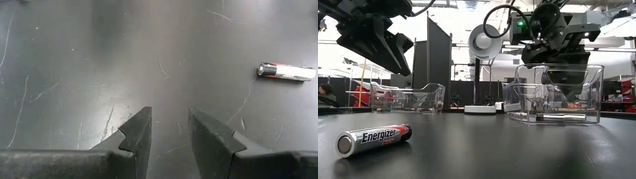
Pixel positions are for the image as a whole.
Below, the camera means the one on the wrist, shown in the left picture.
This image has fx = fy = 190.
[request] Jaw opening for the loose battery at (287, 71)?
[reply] 15mm
